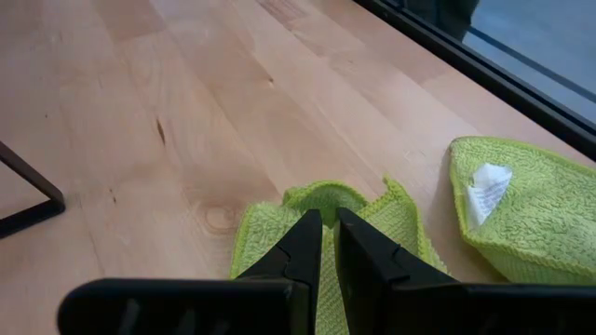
Next target the green cloth located at x=535, y=236: what gripper-frame move gets the fingertips there? Give it in cm. -> Travel 9.6cm right, 1.9cm down and 2.1cm forward.
